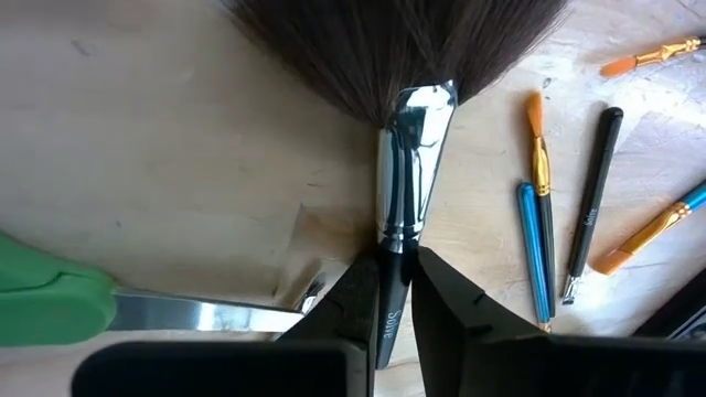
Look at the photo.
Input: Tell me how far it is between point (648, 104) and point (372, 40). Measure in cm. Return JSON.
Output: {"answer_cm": 11.1}
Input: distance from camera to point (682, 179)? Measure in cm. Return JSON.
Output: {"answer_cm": 17.3}
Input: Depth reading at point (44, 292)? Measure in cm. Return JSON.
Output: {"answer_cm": 6.4}
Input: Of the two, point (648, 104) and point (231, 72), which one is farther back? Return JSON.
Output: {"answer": "point (648, 104)"}
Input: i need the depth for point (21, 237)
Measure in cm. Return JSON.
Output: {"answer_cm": 6.2}
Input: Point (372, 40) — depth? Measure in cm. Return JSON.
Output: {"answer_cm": 6.8}
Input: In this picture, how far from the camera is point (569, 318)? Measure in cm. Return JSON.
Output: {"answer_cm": 23.8}
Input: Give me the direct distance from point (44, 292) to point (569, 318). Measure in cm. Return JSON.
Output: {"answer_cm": 27.2}
